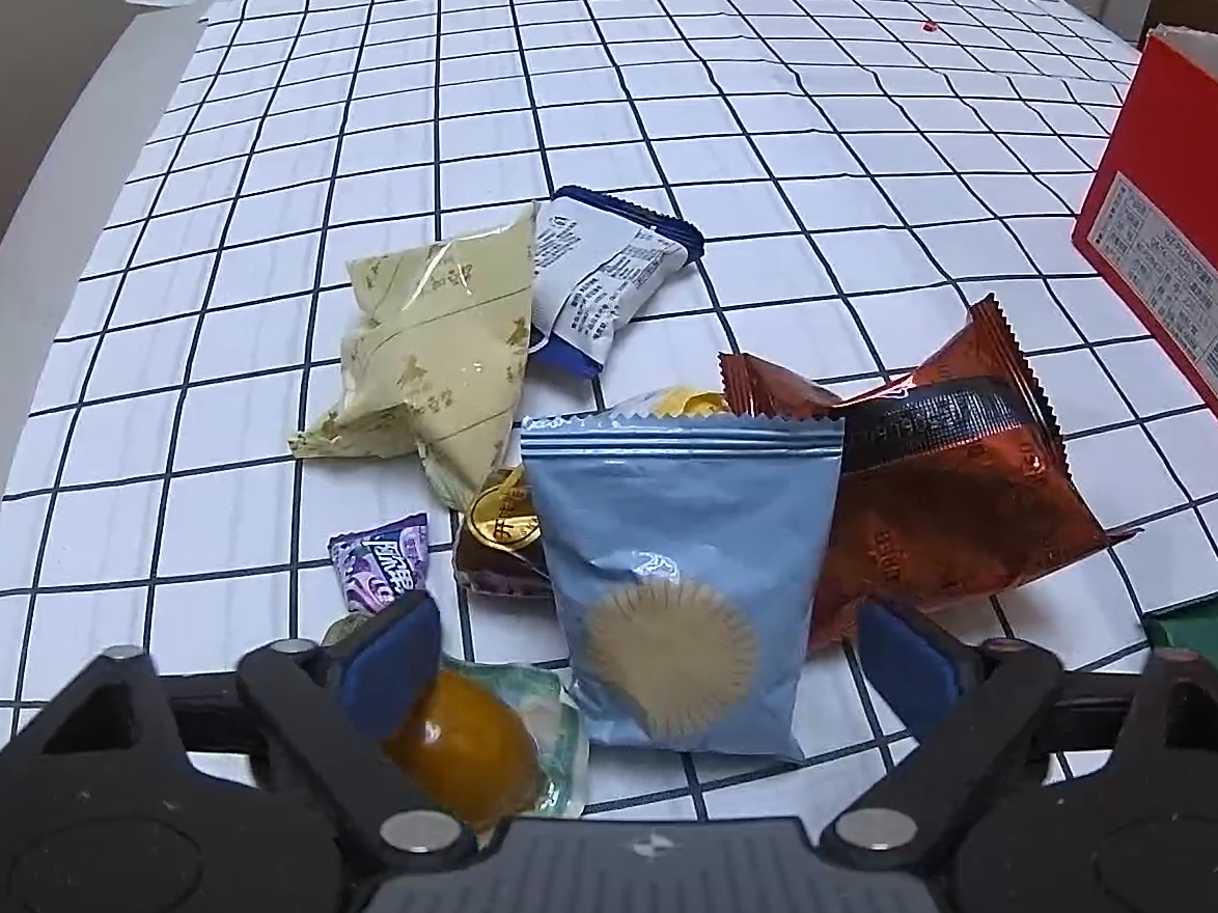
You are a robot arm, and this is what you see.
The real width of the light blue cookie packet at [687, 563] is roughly 5.3 cm.
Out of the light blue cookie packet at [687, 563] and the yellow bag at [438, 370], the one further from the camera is the yellow bag.
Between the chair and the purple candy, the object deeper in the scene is the chair.
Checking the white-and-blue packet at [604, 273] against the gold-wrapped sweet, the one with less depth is the gold-wrapped sweet.
